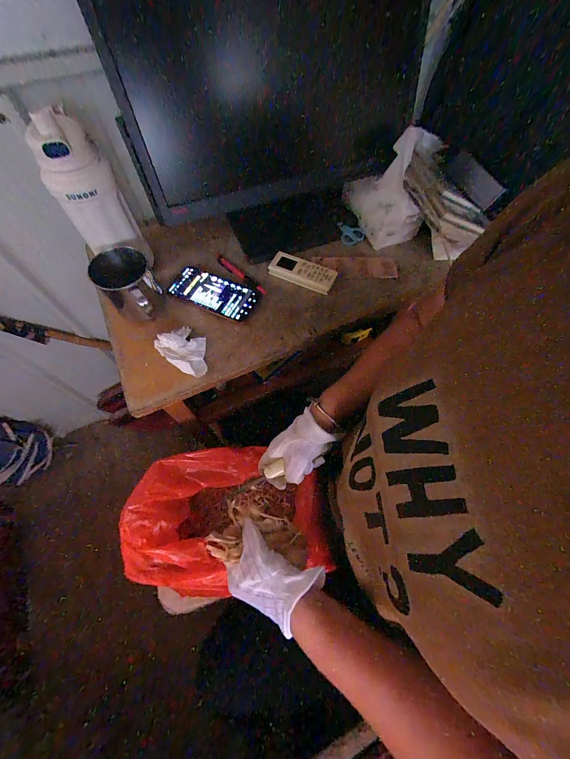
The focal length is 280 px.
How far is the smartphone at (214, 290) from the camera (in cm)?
50.7
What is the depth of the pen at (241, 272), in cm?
53.0
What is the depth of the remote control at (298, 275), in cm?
52.3
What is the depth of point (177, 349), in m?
0.437
